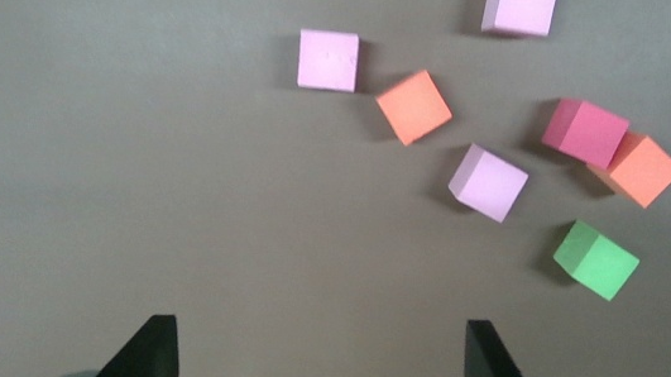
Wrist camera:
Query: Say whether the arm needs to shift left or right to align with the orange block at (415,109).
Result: Right.
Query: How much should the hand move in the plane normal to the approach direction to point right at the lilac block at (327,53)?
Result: 1.7 centimeters to the left; 14.4 centimeters up.
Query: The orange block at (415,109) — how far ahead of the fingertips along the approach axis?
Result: 38.4 centimeters.
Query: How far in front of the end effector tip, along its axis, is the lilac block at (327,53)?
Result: 37.8 centimeters.
